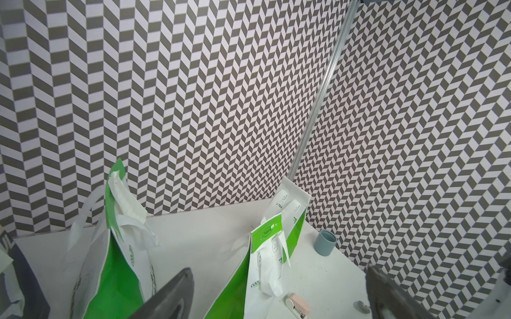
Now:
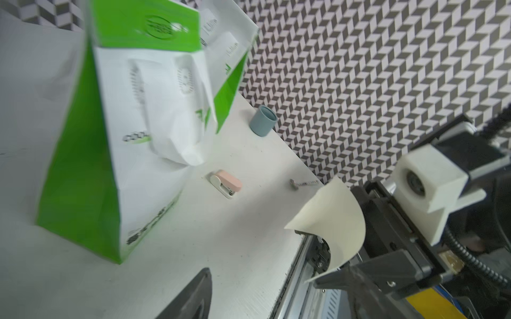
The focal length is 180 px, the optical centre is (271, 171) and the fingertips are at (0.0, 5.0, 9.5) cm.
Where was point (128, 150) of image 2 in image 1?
[251, 291]
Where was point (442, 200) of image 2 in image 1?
out of view
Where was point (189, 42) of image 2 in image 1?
[277, 229]
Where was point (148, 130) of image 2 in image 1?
[259, 279]
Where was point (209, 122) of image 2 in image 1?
[285, 262]
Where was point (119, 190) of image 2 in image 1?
[244, 314]
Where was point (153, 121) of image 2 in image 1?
[262, 274]
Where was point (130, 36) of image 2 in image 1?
[258, 242]
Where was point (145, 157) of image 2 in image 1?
[256, 293]
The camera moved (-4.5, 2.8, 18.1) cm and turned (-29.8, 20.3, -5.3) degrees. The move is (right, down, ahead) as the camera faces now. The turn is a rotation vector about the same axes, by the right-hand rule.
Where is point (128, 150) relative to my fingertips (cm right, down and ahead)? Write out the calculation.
Match in image 1: (251, 291)
Lens distortion: small
Without the rotation = (251, 291) rotated by (29.8, -20.3, 5.3) degrees = (183, 184)
Parallax in x = 183 - 128 = 55 px
Pixels from centre = 183 - 271 = -88 px
Depth = (focal length * move right - pixels from centre * move ahead) / parallax = (180 * (-4.5) - (-88) * 18.1) / 55 = (-810 - (-1592.8)) / 55 = 782.8 / 55 = 14.2 cm
Right of the camera = (x - centre x) * depth / focal length = (128 - 271) * 14.2 / 180 = -11.3 cm
Down from the camera = (y - centre y) * depth / focal length = (150 - 171) * 14.2 / 180 = -1.7 cm
From the fingertips = (right, down, depth) - fingertips = (-11.3, -1.7, 14.2) - (0.0, 5.0, 9.5) = (-11.3, -6.7, 4.7) cm
If I closed now, would that point be between the fingertips? no
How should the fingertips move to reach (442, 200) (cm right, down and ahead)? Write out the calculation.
Match in image 1: out of view, so can't triangulate
Depth by eye: about 11.1 cm
Right of the camera: about 10.6 cm
Down from the camera: about 1.6 cm
From the fingertips = (right, down, depth) - fingertips = (10.6, 1.6, 11.1) - (0.0, 5.0, 9.5) = (10.6, -3.4, 1.6) cm
If I closed now, would that point be between the fingertips? no
